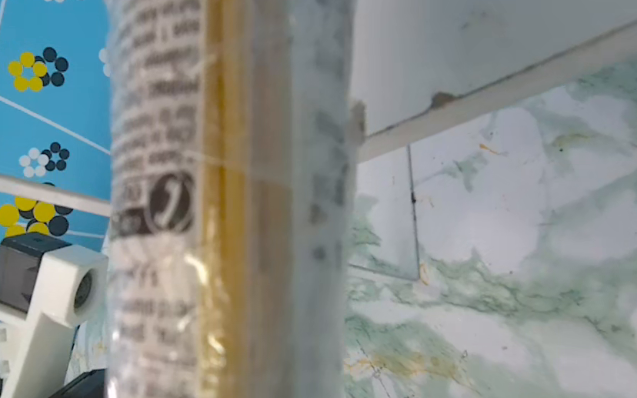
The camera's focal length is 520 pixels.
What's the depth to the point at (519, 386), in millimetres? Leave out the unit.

264

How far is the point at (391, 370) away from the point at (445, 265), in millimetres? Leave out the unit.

65

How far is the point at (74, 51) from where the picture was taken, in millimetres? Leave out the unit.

618

